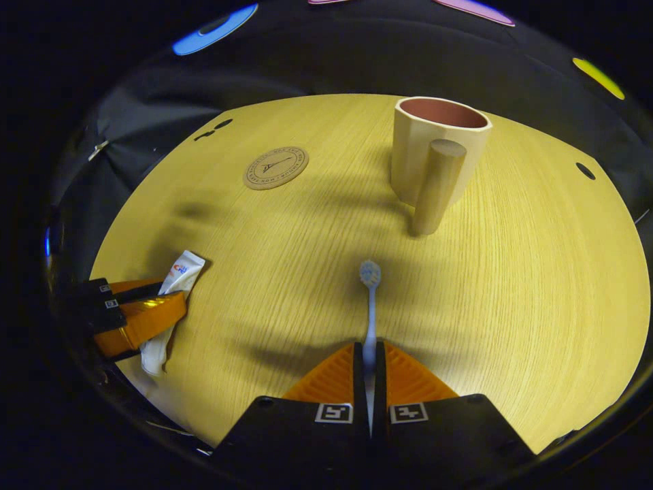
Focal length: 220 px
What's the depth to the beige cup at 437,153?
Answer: 3.8 inches
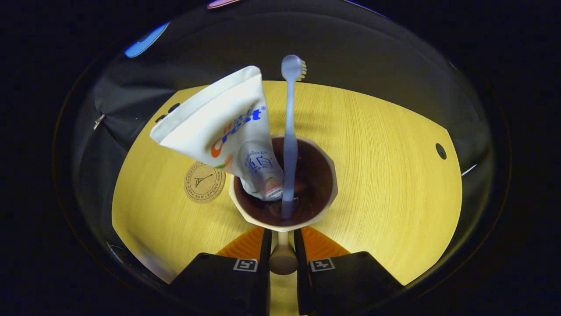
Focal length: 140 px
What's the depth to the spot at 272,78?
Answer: 12.9 inches
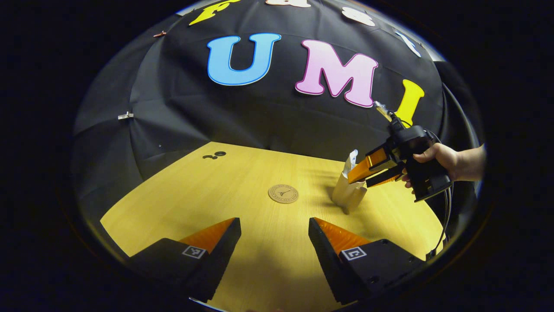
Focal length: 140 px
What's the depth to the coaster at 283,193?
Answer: 15.3 inches
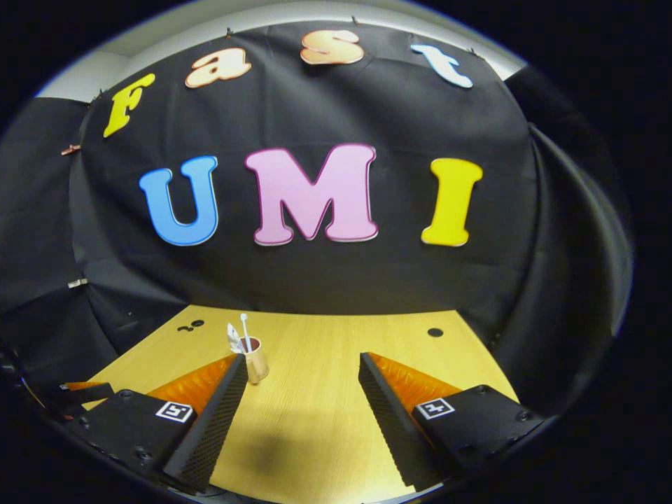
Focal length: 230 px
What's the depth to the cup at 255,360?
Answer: 17.4 inches
